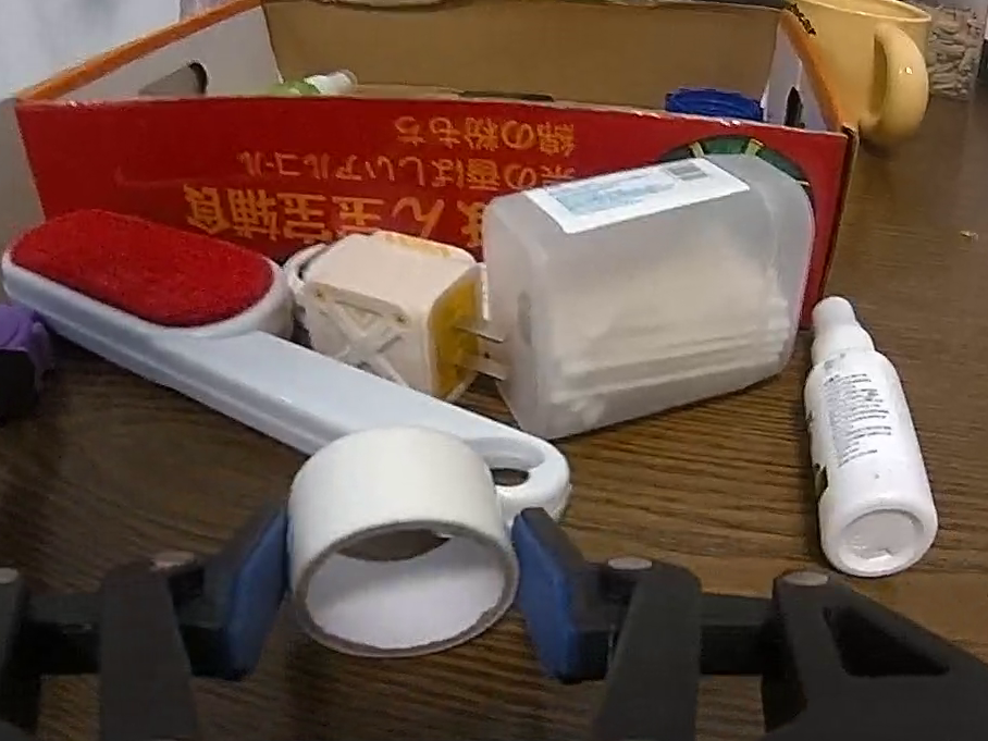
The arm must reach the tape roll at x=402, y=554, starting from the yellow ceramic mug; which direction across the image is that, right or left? left
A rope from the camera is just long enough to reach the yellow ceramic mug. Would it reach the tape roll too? yes
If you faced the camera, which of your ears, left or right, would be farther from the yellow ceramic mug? right
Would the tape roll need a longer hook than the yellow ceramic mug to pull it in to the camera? no
